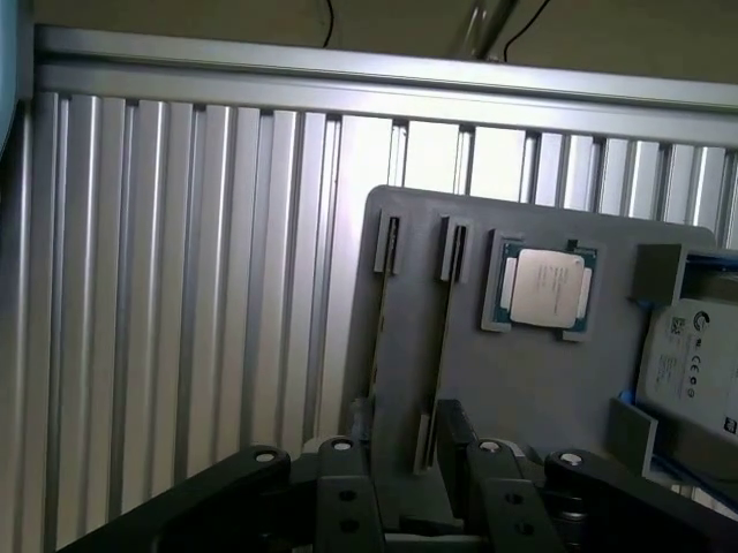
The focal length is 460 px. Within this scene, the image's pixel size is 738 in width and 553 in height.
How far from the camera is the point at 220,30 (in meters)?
1.068

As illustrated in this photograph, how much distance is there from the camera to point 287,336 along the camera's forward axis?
0.891 ft

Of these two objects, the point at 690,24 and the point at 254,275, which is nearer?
the point at 254,275

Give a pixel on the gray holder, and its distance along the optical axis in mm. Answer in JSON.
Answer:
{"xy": [542, 392], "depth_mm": 270}

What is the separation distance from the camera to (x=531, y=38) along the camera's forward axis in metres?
1.052

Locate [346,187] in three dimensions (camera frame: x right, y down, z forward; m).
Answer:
(-0.013, -0.056, 0.268)

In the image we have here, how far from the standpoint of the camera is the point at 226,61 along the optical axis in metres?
0.261

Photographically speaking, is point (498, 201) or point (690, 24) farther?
point (690, 24)

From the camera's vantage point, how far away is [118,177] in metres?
0.265

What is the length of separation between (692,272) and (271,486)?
0.238m

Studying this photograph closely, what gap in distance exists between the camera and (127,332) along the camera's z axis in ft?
0.893

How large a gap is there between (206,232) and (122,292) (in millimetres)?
63

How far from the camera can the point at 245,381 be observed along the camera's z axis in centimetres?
27.2

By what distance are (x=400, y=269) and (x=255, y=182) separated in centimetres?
10.2

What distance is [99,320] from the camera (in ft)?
0.880

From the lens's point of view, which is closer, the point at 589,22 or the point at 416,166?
the point at 416,166

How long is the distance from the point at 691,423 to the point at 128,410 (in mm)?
307

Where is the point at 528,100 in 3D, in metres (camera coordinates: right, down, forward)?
(0.095, -0.108, 0.268)
